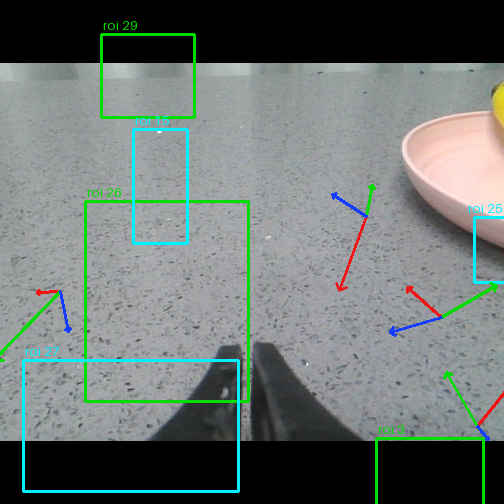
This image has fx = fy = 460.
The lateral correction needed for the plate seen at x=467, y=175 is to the right.
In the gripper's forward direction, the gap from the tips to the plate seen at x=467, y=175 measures 222 millimeters.
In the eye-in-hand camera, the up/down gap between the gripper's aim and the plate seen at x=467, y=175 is 20 millimeters up.
